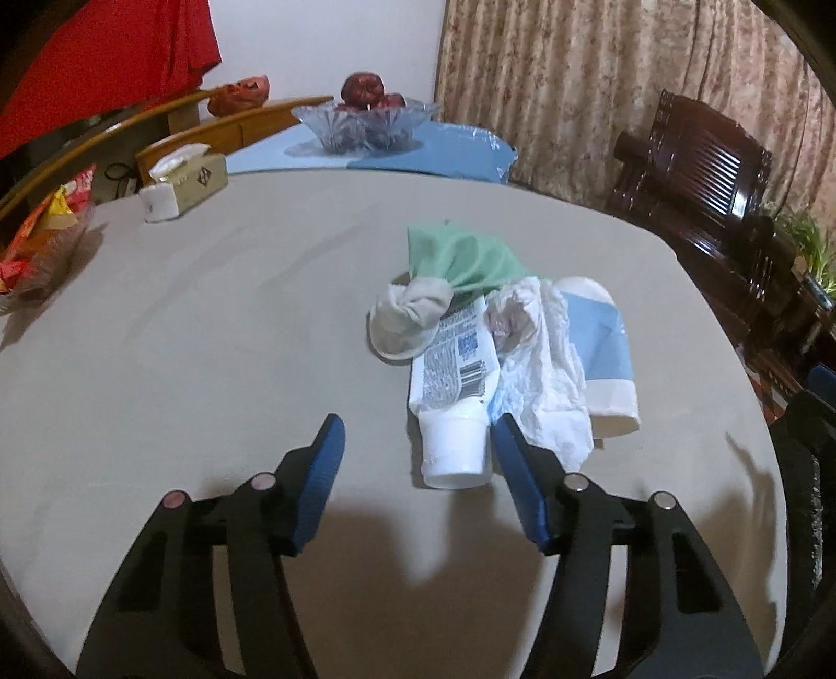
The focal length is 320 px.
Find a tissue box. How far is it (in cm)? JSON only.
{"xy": [183, 183], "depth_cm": 29.2}
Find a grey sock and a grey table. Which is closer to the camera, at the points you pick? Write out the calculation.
Grey sock: at (410, 313), depth ≈ 15.2 cm
Grey table: at (208, 324), depth ≈ 18.5 cm
Depths: 15.2 < 18.5
Closer to the camera: grey sock
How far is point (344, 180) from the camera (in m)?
0.37
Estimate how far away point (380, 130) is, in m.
0.43
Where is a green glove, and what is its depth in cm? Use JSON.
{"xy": [460, 256], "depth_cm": 16.2}
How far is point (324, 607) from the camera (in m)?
0.09
